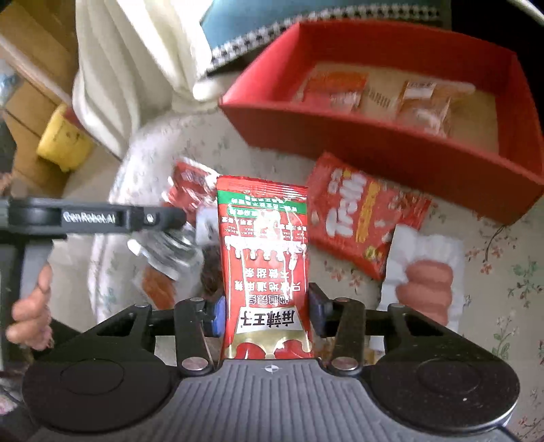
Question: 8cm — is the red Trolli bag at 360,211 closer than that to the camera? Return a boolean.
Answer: False

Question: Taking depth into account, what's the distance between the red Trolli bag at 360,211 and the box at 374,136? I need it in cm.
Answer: 5.5

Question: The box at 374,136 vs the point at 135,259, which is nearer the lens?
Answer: box at 374,136

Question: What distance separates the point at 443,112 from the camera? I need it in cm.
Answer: 16.5

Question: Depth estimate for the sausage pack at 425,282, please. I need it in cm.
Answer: 15.3

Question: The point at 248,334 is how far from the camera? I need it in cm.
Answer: 11.0

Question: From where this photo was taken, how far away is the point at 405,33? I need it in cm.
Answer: 18.7

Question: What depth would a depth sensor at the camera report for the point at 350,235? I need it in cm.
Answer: 17.5

